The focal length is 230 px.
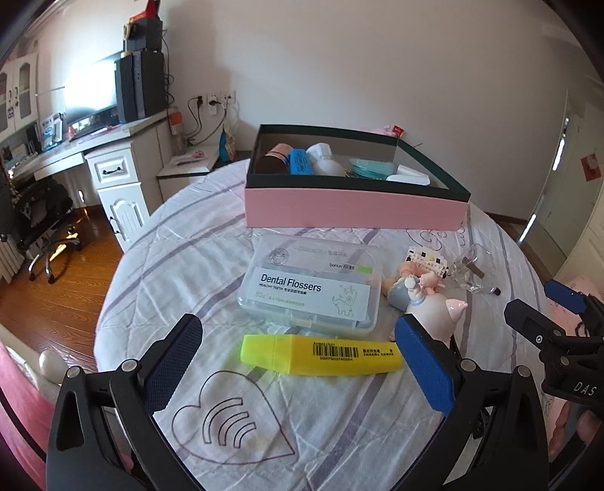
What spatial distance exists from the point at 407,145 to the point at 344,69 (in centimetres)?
106.7

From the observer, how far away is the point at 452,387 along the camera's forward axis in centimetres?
5.4

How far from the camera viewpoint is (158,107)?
2.983 feet

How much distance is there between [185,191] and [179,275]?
16.2cm

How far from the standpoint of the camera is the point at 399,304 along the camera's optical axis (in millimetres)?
162

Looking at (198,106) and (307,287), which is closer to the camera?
(307,287)

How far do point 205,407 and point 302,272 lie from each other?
105 millimetres

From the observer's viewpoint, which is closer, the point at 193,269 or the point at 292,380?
the point at 292,380

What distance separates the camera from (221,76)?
3.275ft

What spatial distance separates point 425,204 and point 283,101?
123.1 centimetres

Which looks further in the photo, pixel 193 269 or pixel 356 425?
pixel 193 269

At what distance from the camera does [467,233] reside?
0.265 meters

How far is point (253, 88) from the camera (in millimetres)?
1077

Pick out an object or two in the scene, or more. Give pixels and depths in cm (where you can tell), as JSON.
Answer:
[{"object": "white desk", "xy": [113, 166], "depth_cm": 74.7}, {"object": "clear dental flosser case", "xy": [311, 285]}, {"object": "pig figurine", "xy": [435, 312], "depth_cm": 12.5}, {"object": "office chair", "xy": [42, 214]}, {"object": "yellow highlighter", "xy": [321, 355], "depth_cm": 12.7}, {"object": "pink box", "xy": [355, 209], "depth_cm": 23.7}]

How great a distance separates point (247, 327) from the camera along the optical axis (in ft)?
0.495

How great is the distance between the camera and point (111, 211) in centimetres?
89.6

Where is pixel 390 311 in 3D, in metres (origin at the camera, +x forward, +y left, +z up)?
(0.169, -0.074, -0.049)

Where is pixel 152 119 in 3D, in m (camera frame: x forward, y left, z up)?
(0.837, 0.697, 0.623)
